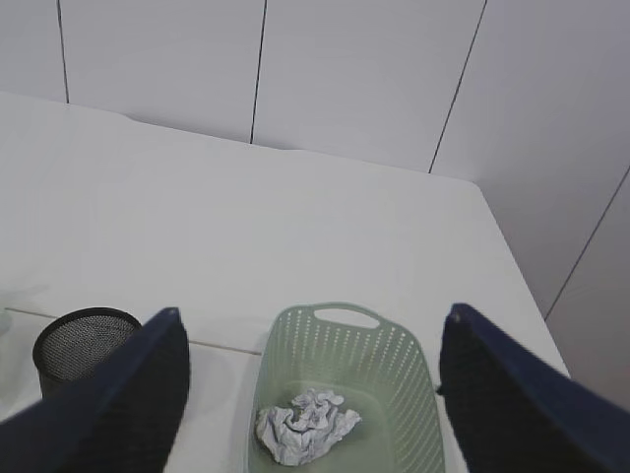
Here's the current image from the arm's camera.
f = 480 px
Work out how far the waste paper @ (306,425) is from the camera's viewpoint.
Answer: ~43.2 centimeters
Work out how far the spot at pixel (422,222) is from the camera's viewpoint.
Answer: ~87.2 centimeters
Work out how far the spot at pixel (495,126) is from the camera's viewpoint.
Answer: ~97.7 centimeters
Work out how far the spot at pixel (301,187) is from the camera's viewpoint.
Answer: ~91.3 centimeters
